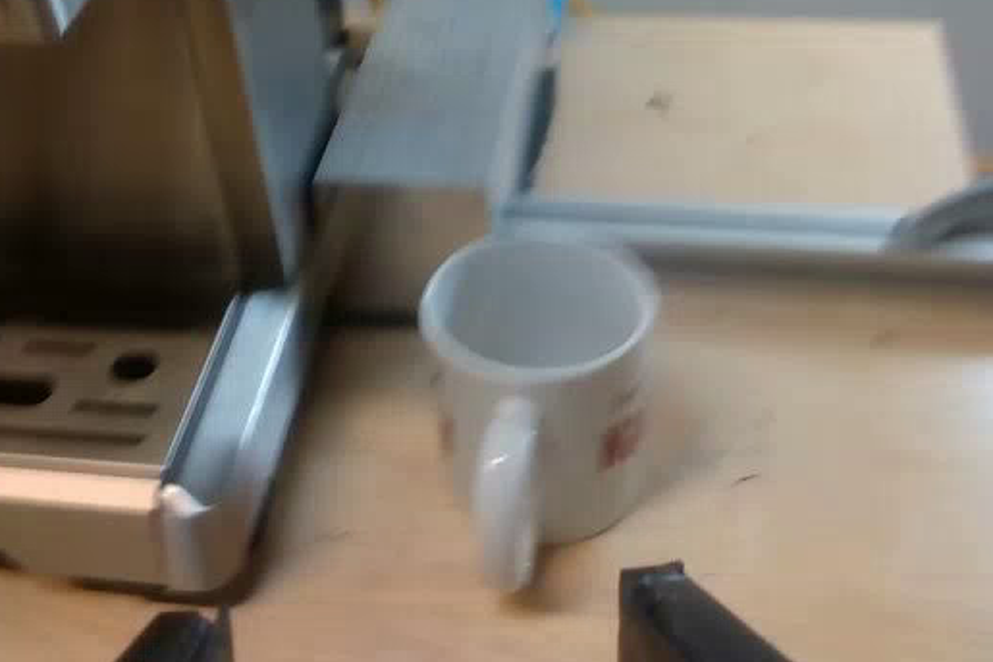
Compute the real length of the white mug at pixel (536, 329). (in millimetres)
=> 125 millimetres.
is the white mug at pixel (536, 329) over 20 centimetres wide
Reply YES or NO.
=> NO.
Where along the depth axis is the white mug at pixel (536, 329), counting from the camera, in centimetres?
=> 43.7 centimetres.
